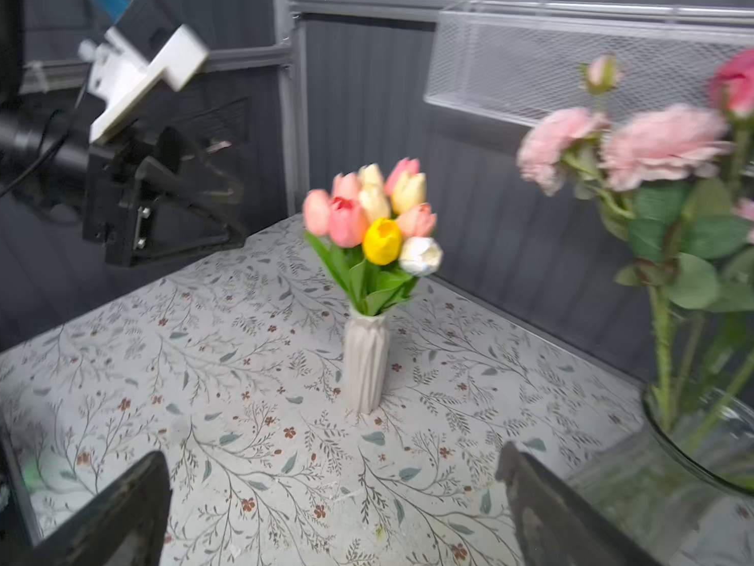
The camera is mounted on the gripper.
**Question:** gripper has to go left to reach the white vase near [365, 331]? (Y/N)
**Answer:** N

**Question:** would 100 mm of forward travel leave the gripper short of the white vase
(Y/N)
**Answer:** Y

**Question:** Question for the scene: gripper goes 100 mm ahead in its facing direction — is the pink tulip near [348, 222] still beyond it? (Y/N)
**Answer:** Y

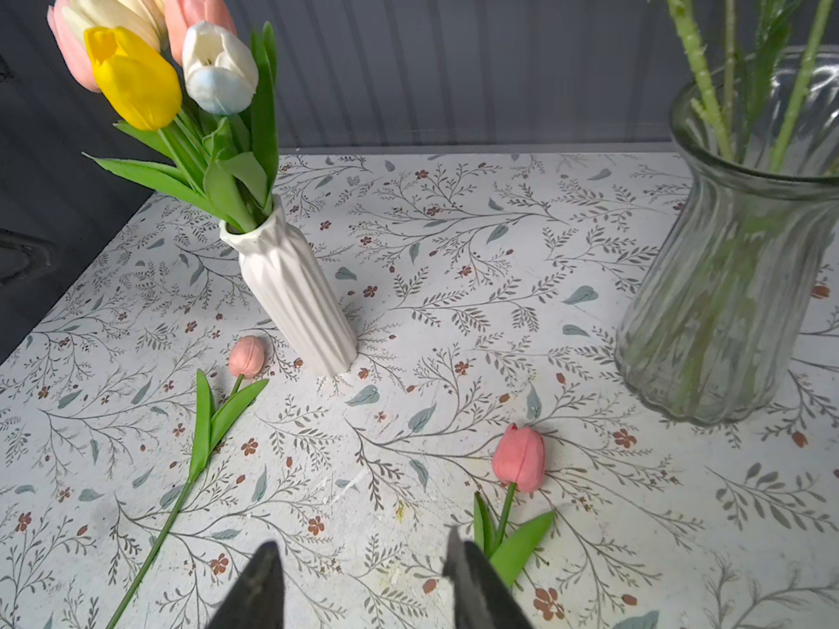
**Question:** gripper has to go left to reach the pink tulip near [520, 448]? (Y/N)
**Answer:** N

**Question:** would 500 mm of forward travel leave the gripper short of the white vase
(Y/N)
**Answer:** N

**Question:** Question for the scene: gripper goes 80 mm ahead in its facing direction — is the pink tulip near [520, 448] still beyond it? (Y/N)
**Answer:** Y

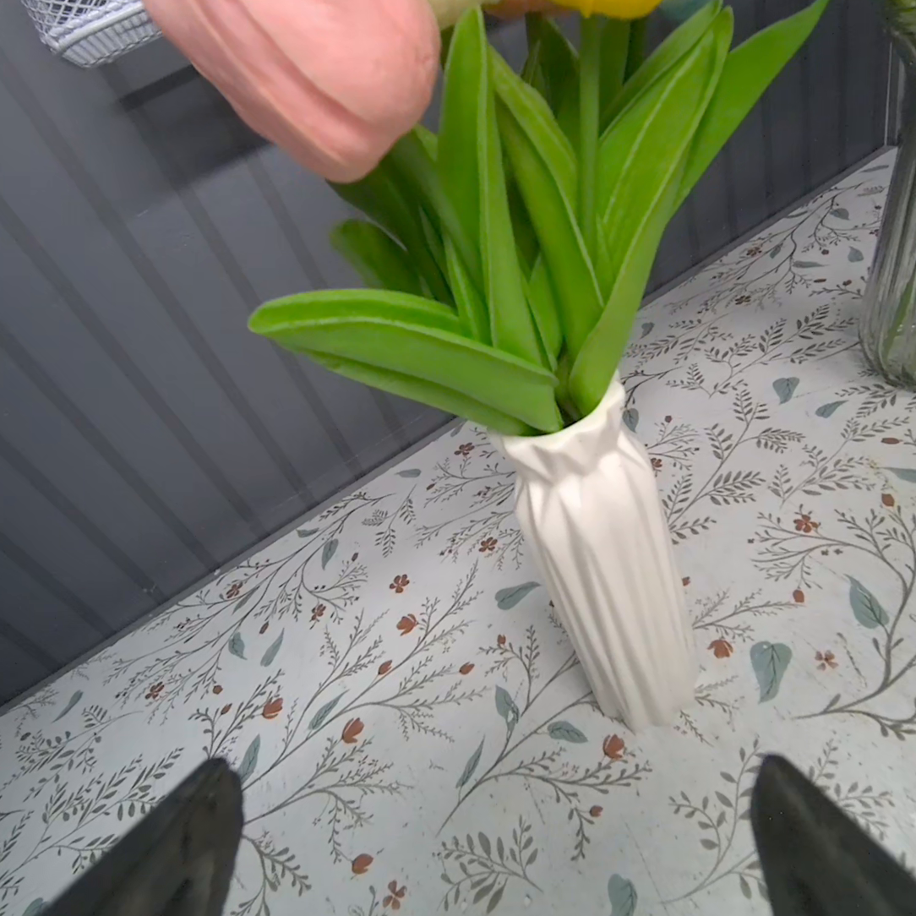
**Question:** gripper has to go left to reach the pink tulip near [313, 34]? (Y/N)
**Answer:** Y

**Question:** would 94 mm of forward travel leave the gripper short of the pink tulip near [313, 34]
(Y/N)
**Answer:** N

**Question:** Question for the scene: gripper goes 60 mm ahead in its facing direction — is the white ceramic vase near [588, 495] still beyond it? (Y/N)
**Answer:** Y

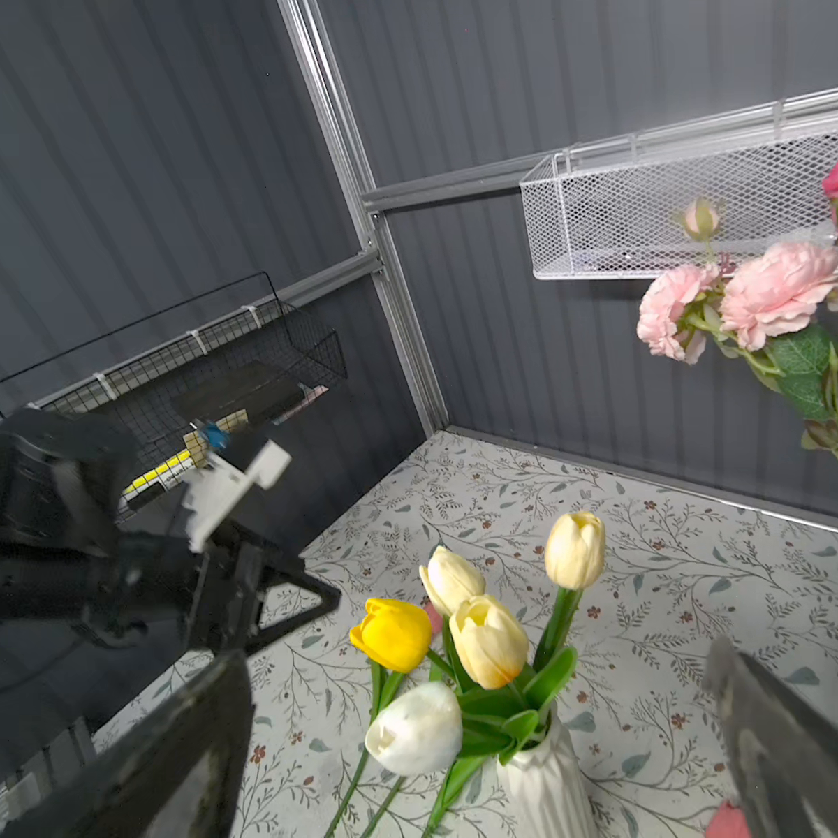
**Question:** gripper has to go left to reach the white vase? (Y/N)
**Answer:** N

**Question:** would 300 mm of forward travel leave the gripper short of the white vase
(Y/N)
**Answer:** N

